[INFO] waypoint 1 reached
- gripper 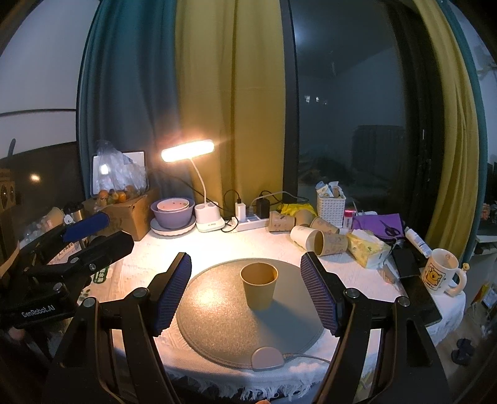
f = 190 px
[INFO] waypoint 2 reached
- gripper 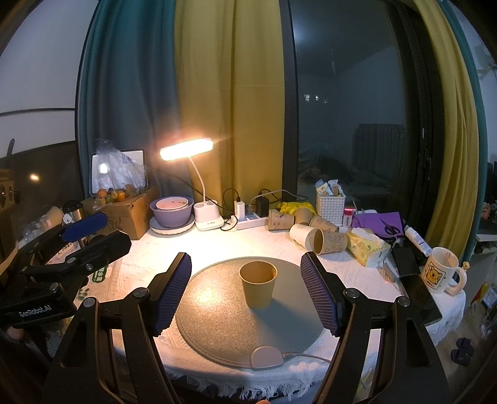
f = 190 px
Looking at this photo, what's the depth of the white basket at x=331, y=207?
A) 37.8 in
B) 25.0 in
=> B
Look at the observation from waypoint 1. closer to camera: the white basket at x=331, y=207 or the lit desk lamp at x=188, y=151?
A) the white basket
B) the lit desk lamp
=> B
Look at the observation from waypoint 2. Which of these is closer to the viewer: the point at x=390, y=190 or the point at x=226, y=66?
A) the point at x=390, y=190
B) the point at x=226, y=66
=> B
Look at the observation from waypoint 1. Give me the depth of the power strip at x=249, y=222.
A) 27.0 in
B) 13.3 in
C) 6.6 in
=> A
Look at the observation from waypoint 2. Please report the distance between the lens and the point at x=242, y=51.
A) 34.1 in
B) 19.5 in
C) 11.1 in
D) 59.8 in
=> B
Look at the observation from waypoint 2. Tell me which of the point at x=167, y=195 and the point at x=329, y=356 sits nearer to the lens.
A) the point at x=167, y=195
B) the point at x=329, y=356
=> B
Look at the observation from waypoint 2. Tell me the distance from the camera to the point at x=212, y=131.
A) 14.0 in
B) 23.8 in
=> B
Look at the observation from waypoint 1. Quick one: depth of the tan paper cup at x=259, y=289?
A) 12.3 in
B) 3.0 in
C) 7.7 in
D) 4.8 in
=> A
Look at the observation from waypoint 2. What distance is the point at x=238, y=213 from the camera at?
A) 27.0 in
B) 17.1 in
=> A
